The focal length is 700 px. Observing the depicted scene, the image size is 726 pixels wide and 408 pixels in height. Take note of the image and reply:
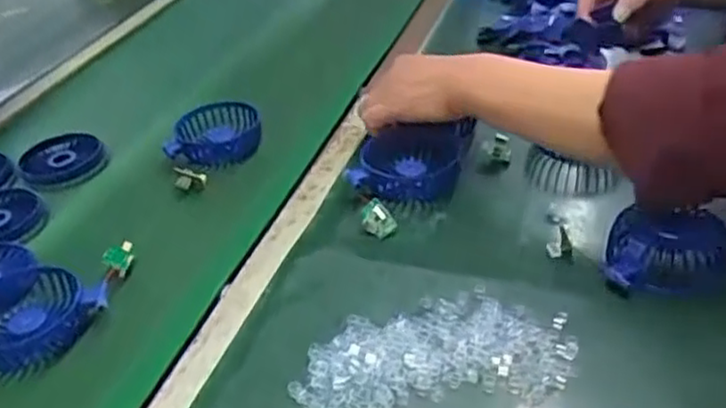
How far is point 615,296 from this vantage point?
0.511 m

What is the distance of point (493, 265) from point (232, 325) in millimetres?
204

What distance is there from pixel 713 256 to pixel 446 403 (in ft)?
0.728

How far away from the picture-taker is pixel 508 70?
57.8cm

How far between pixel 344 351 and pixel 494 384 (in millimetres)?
103

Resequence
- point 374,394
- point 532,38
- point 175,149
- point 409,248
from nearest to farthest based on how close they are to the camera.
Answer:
point 374,394 < point 409,248 < point 175,149 < point 532,38

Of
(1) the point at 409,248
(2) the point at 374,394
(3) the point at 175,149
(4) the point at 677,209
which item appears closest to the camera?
(2) the point at 374,394

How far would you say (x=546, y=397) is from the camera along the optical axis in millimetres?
447

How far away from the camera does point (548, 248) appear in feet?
1.844

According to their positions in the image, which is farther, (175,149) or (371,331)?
(175,149)

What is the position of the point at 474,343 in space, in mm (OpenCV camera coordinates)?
(76, 95, 475)

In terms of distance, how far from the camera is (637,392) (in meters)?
0.447

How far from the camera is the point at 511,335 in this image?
47.9 cm

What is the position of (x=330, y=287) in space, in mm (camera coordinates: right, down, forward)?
(-25, 64, 544)

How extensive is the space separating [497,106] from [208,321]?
0.941 ft

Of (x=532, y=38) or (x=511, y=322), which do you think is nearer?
(x=511, y=322)

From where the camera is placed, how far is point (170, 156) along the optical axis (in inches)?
28.19

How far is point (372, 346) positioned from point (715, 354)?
23.0 centimetres

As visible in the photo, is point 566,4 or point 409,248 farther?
point 566,4

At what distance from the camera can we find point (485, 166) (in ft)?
2.231

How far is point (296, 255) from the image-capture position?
1.876 ft

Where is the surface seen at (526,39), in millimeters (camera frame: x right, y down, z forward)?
(202, -202, 869)

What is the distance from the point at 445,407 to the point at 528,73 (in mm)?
279
